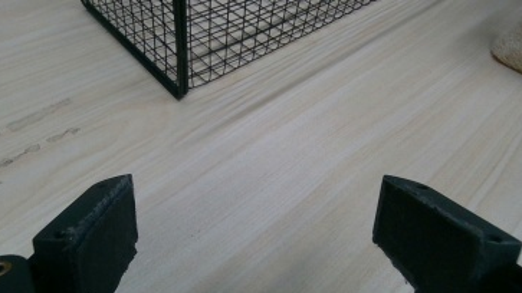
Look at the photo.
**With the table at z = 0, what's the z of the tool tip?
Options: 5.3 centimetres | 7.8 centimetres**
5.3 centimetres

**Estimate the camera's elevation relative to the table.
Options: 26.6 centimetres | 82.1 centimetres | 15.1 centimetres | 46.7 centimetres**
15.1 centimetres

